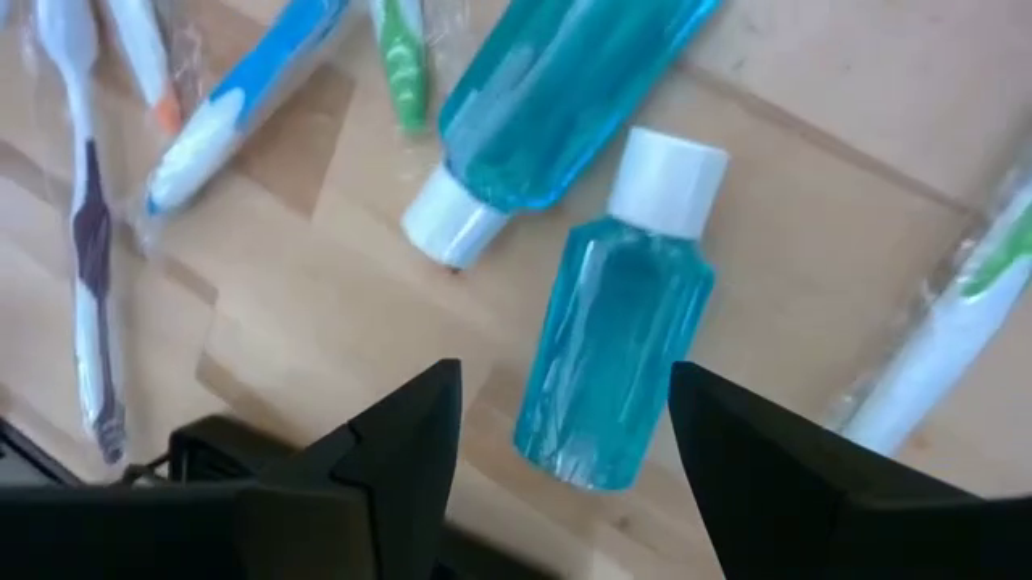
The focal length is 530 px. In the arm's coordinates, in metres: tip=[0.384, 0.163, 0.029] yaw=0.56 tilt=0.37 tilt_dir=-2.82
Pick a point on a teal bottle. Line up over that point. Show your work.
Teal bottle: at (615, 348)
Where the gripper would land: (584, 354)
Gap right in the picture ≈ 0.007 m
Gap up in the picture ≈ 0.002 m
Picture right, in the arm's axes = (cos(yaw), sin(yaw)) = (cos(0.56), sin(0.56)) = (0.847, 0.531)
Picture up, in the arm's axes = (-sin(yaw), cos(yaw)) = (-0.531, 0.847)
Move = gap right * picture right + gap up * picture up = 0.007 * (0.847, 0.531) + 0.002 * (-0.531, 0.847) = (0.005, 0.005) m
Goal = tip + move = (0.384, 0.163) + (0.005, 0.005) = (0.389, 0.168) m
Length of the move = sqrt(0.005^2 + 0.005^2) = 0.007 m
Already lined up (within 0.02 m)? 0.007 < 0.02, so yes
